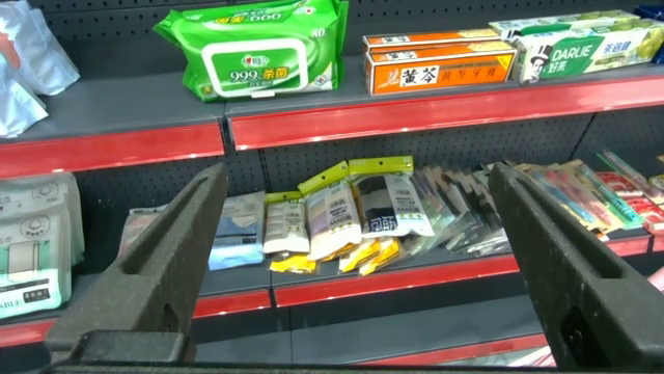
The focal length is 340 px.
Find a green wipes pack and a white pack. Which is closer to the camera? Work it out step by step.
Green wipes pack: at (261, 48), depth ≈ 38.2 cm
White pack: at (286, 238), depth ≈ 74.1 cm
Depths: 38.2 < 74.1
Closer to the camera: green wipes pack
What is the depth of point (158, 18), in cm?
59.6
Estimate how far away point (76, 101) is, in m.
0.465
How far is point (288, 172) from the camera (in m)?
0.844
